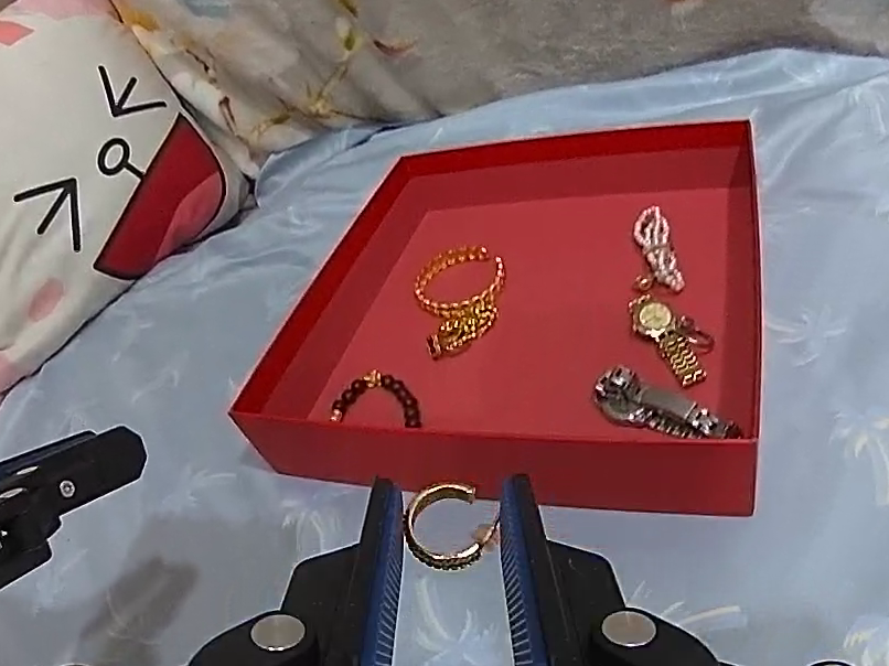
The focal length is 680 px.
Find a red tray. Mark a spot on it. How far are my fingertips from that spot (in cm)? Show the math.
Where the fingertips would meet: at (458, 522), depth ≈ 12.9 cm
Red tray: at (556, 206), depth ≈ 44.8 cm
Forward = object depth − fingertip depth = 44.8 − 12.9 = 31.9 cm
Right of the fingertips ≈ 6.8 cm
Down from the fingertips ≈ -12.1 cm
Straight-line distance = √(forward² + right² + down²) = √(31.9² + 6.8² + (-12.1)²) = 34.8 cm
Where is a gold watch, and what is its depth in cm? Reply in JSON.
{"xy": [672, 331], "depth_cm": 32.7}
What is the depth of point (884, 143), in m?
0.347
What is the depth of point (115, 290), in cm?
58.2
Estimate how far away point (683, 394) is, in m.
0.304
